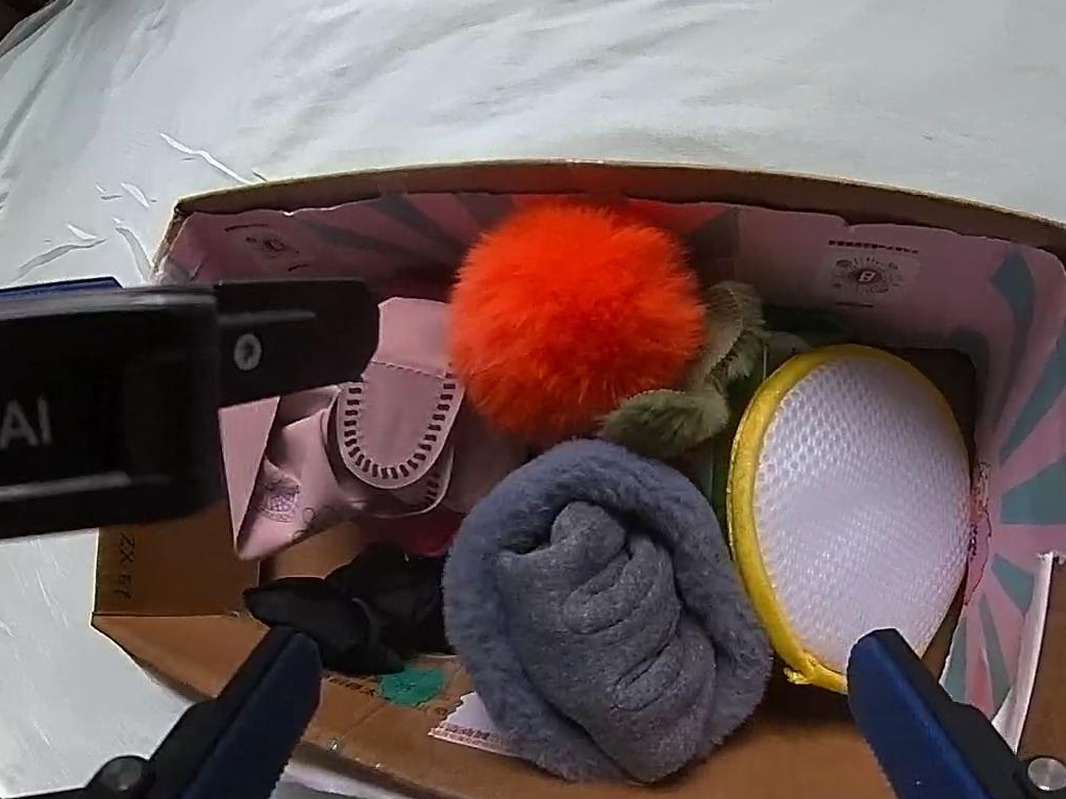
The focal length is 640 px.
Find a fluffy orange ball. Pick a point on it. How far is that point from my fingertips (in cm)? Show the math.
Where the fingertips would meet: at (578, 630), depth ~ 12.9 cm
Fluffy orange ball: at (574, 306), depth ~ 14.4 cm
Ahead = object depth - fingertip depth = 14.4 - 12.9 = 1.5 cm
Right of the fingertips ~ -0.1 cm
Down from the fingertips ~ -7.0 cm
Total distance = sqrt(ahead**2 + right**2 + down**2) = sqrt(1.5**2 + (-0.1)**2 + (-7.0)**2) = 7.2 cm
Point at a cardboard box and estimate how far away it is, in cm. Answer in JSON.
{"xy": [794, 795], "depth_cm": 13.9}
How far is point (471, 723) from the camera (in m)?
0.170
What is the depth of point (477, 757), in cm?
15.2
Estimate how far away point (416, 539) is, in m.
0.212
